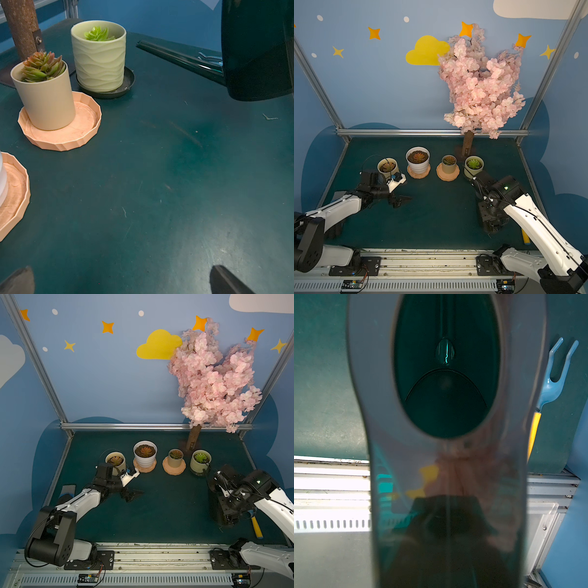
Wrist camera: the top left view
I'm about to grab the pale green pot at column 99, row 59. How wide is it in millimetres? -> Around 99 mm, I'd say.
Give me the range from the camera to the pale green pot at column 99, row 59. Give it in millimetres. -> 336 mm from the camera.
